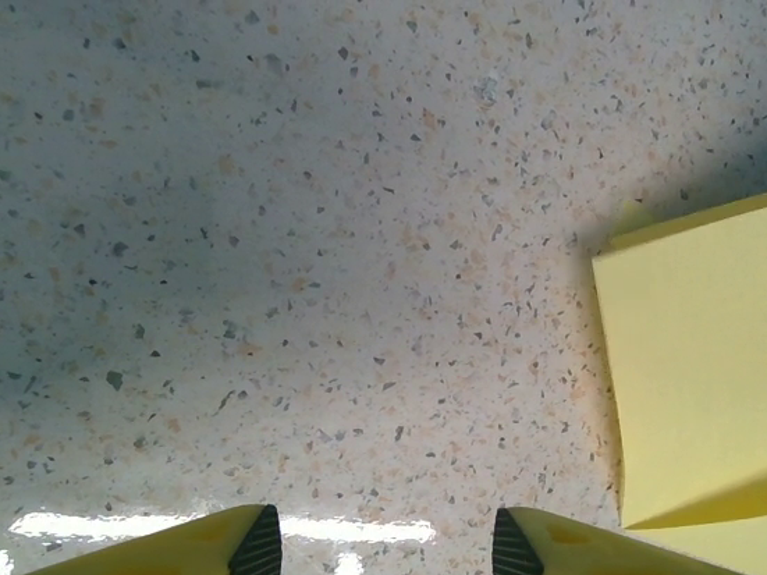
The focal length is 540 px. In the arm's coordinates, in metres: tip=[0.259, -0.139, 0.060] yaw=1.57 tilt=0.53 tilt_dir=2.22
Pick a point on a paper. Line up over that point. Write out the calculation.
Paper: at (710, 295)
Going straight down, the gripper lands at: (302, 437)
Error right in the image ≈ 0.128 m
Error up in the image ≈ 0.033 m
Image right, in the arm's axes = (cos(yaw), sin(yaw)) = (cos(1.57), sin(1.57)) = (0.001, 1.000)
Image up, in the arm's axes = (-sin(yaw), cos(yaw)) = (-1.000, 0.001)
Move = error right × image right + error up × image up = 0.128 × (0.001, 1.000) + 0.033 × (-1.000, 0.001) = (-0.033, 0.128) m
New position = tip + move = (0.259, -0.139) + (-0.033, 0.128) = (0.226, -0.011) m
Length of the move = √((-0.033)² + 0.128²) = 0.132 m
Lined up before moving (within 0.02 m)? 0.132 ≥ 0.02, so no
